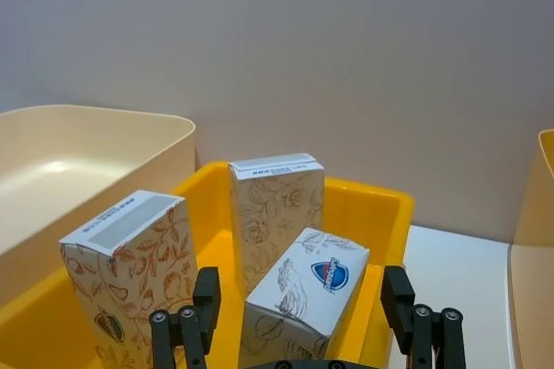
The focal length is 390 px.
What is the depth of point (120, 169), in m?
0.489
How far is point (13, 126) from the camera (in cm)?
46.4
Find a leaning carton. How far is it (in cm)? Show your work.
Position in the image: (305, 287)
Endpoints: (257, 284), (338, 323)
Apparent size = √((338 - 257)² + (323 - 284)²) = 90 px
Actual size ≈ 3.5 cm
Distance = focal length × actual size / apparent size = 390 × 3.5 / 90 = 15.2 cm
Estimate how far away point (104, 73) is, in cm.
46.2
